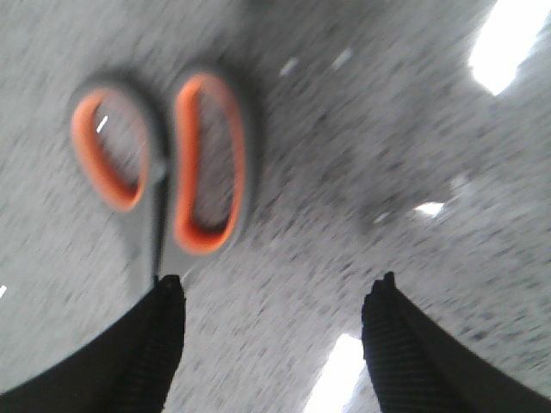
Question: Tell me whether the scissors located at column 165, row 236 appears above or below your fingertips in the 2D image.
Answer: Above

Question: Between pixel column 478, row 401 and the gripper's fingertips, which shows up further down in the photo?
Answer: Pixel column 478, row 401

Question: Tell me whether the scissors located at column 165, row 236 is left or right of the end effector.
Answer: Left

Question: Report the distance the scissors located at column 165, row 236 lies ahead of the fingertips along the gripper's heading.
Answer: 6 centimeters

